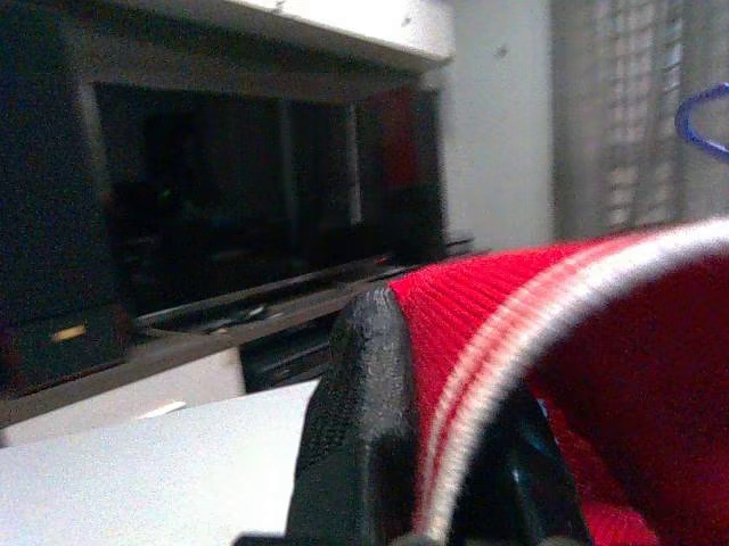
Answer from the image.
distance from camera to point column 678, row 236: 60 mm
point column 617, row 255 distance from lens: 57 mm
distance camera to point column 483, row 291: 62 mm
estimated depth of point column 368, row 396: 58 mm
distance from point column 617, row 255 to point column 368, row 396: 36 mm
